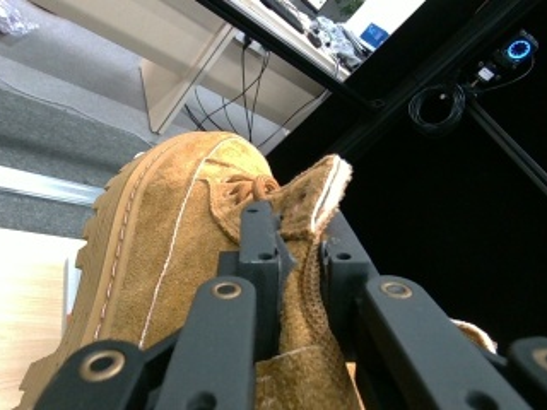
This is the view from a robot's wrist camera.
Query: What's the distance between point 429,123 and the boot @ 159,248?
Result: Approximately 1.19 m.
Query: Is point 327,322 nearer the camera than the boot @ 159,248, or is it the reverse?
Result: Point 327,322.
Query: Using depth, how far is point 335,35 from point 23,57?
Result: Approximately 1.37 m.
